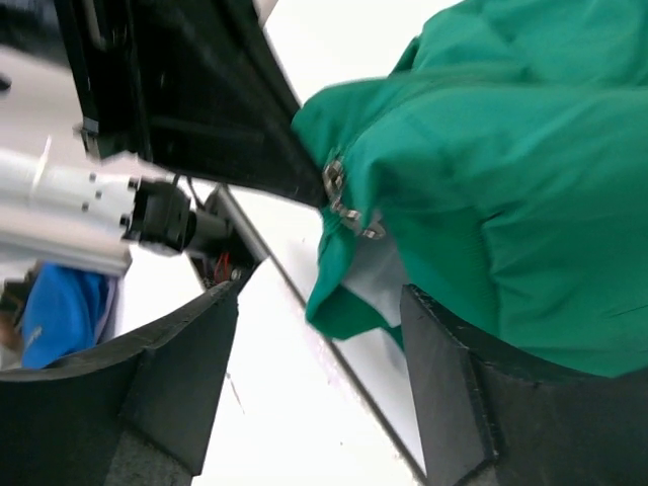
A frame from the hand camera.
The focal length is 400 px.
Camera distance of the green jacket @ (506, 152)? 0.130 metres
